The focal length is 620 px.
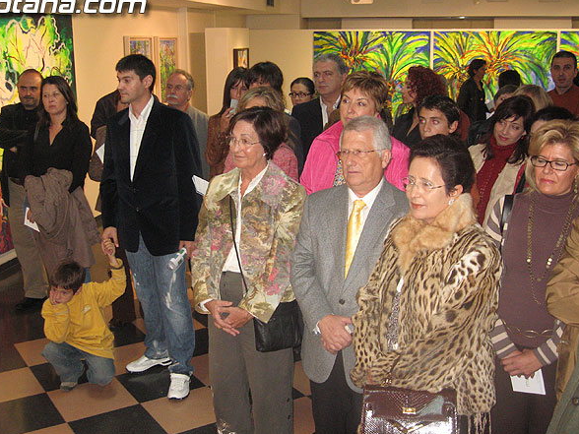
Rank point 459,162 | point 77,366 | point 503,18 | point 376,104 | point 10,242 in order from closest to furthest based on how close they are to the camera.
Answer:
point 459,162
point 376,104
point 77,366
point 10,242
point 503,18

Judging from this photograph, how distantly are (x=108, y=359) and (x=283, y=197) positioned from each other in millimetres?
1763

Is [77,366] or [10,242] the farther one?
[10,242]

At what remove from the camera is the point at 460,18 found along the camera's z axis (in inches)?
591

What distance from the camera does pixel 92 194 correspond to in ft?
24.8

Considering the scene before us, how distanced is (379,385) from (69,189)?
3.24 metres

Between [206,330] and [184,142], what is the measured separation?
1.71 meters

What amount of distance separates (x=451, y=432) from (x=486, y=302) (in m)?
0.43

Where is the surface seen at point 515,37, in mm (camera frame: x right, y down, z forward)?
(4167, -3304, 11520)

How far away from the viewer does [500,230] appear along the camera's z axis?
2487mm

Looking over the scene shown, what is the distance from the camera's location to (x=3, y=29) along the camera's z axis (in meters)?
5.89

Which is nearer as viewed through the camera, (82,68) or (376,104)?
(376,104)

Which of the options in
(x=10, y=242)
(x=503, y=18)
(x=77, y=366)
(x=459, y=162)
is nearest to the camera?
(x=459, y=162)

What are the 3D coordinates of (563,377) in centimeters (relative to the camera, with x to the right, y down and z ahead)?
(99, 58, 224)

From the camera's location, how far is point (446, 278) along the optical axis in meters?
1.99

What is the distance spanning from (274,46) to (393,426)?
1149 cm

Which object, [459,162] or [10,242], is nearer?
[459,162]

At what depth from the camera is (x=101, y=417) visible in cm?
345

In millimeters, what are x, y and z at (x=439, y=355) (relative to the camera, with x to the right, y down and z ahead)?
(494, 457, 2041)

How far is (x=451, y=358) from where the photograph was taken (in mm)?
2037

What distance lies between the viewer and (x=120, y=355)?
4236mm

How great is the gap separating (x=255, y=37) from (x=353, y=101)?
10048 mm

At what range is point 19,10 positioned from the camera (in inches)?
235
